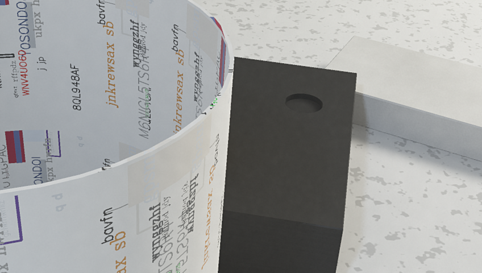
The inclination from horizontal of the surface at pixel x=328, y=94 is 0 deg.
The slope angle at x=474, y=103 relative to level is 0 deg.
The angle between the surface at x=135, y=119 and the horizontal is 89 deg.
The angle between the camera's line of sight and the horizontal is 33 deg.
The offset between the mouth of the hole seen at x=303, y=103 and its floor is 0.3 centimeters.
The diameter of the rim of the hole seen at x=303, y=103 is 2.0 centimeters.
